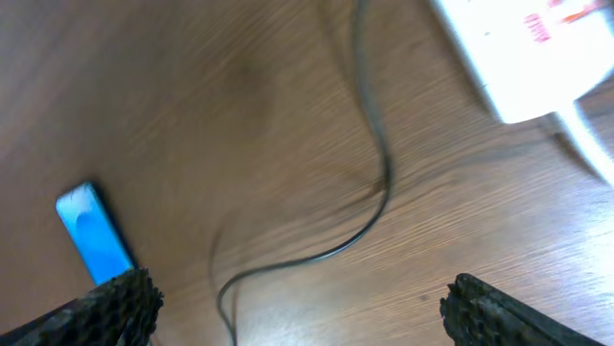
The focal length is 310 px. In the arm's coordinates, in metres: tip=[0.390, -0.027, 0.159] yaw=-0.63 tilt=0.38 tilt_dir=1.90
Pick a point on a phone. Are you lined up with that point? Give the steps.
Phone: pixel (94, 235)
Going straight down, the gripper lands at: (370, 173)
Error right in the picture ≈ -0.306 m
Error up in the picture ≈ -0.094 m
Picture right, in the arm's axes = (cos(yaw), sin(yaw)) = (cos(-0.63), sin(-0.63)) = (0.808, -0.589)
Picture up, in the arm's axes = (-sin(yaw), cos(yaw)) = (0.589, 0.808)
Move = error right × picture right + error up × picture up = -0.306 × (0.808, -0.589) + (-0.094) × (0.589, 0.808) = (-0.303, 0.104) m
New position = tip + move = (0.390, -0.027) + (-0.303, 0.104) = (0.087, 0.077) m
Length of the move = √((-0.303)² + 0.104²) = 0.320 m
Lined up (within 0.02 m)? 0.320 ≥ 0.02, so no
